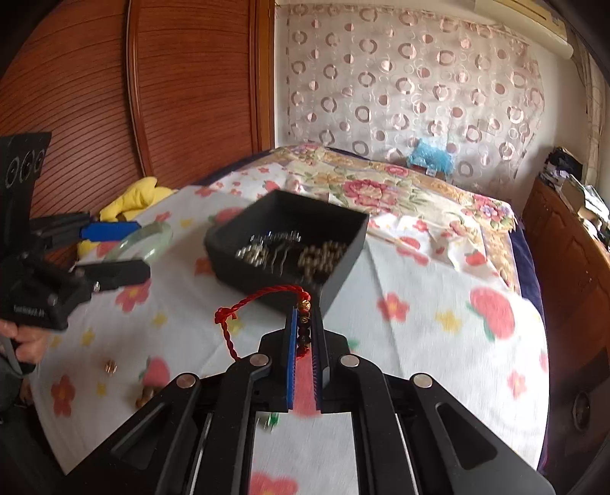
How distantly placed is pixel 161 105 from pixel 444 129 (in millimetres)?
1911

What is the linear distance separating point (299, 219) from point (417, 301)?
0.17 metres

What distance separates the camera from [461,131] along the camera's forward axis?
135.4cm

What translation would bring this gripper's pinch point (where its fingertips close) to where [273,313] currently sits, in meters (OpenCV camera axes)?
(-0.031, 0.018, 0.091)

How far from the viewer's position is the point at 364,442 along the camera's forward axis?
4.5 cm

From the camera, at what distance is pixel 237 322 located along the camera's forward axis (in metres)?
0.21

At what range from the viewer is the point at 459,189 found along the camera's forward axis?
1.05m

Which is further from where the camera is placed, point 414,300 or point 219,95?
point 219,95

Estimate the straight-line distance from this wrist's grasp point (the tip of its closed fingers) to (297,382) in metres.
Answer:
0.08

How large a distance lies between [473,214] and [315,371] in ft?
3.94

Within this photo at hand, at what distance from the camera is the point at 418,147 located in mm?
1632

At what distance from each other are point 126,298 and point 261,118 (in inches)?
52.11

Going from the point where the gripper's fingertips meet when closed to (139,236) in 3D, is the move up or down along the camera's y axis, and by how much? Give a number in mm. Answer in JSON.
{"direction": "up", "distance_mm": 53}

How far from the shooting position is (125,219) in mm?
518

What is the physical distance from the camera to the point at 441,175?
1.51 metres

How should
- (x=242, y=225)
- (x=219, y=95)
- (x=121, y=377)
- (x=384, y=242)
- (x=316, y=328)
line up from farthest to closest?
(x=219, y=95) → (x=384, y=242) → (x=242, y=225) → (x=121, y=377) → (x=316, y=328)

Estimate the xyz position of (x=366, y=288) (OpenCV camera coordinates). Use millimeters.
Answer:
(67, 33, 244)

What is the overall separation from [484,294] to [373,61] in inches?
77.92

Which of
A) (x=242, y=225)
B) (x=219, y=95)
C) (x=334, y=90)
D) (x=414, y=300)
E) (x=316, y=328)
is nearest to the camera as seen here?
(x=316, y=328)

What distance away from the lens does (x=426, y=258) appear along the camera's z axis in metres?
0.28

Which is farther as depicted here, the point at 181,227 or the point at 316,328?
the point at 181,227

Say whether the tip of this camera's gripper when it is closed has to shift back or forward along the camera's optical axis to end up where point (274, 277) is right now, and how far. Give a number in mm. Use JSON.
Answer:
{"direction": "forward", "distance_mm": 55}

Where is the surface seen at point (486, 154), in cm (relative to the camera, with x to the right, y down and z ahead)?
(145.0, -81.4, 130.8)

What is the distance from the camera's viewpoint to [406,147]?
1691mm

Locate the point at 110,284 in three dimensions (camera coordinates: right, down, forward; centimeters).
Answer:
(-11.5, 1.6, 10.3)

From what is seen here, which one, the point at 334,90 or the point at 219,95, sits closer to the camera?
the point at 219,95

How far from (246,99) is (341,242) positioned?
1.19 meters
